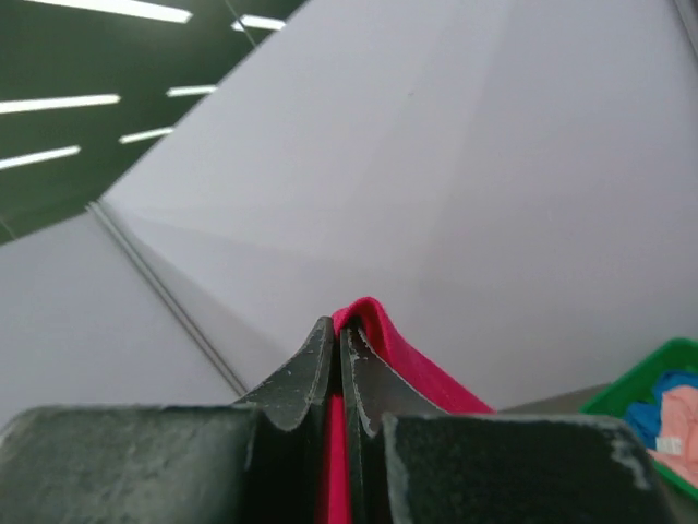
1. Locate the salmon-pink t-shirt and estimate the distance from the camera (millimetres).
<683, 419>, 661 mm
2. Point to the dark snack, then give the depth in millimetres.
There isn't a dark snack in this view.
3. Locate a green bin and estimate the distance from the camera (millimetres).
<638, 382>, 781 mm
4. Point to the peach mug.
This photo doesn't show any peach mug.
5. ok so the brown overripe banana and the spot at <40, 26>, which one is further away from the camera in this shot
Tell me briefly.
I can't find the brown overripe banana in this picture.
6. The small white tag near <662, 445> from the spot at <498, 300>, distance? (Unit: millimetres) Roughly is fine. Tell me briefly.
That's roughly 354 mm.
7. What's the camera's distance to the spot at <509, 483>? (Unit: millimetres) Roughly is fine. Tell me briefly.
The spot at <509, 483> sits about 30 mm away.
